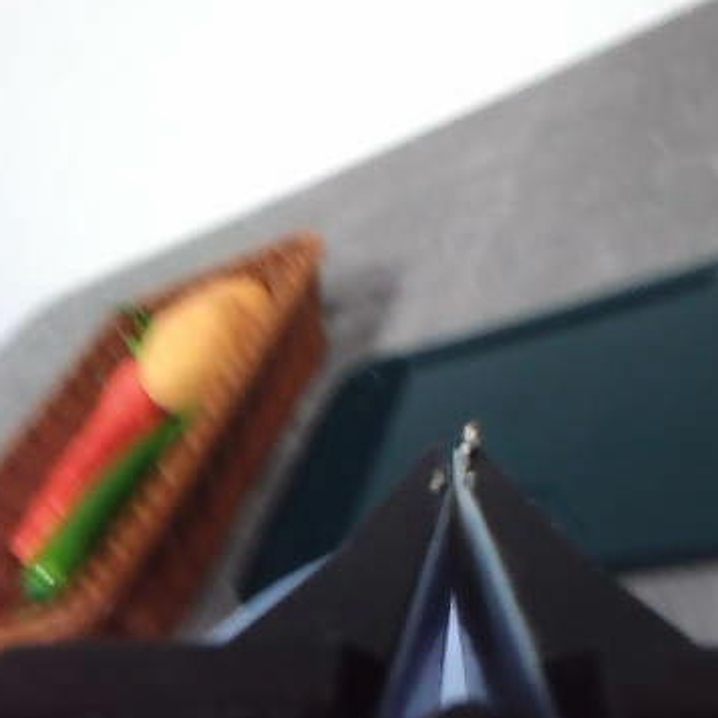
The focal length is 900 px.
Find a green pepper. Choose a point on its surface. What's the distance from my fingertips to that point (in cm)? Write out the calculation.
Where the fingertips would meet: at (461, 512), depth ≈ 12.3 cm
Green pepper: at (57, 564), depth ≈ 44.3 cm
Forward = object depth - fingertip depth = 44.3 - 12.3 = 32.0 cm
Right of the fingertips ≈ -19.4 cm
Down from the fingertips ≈ 10.1 cm
Straight-line distance = √(forward² + right² + down²) = √(32.0² + (-19.4)² + 10.1²) = 38.8 cm
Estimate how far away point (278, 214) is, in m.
0.866
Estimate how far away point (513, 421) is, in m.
0.407
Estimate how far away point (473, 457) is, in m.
0.125
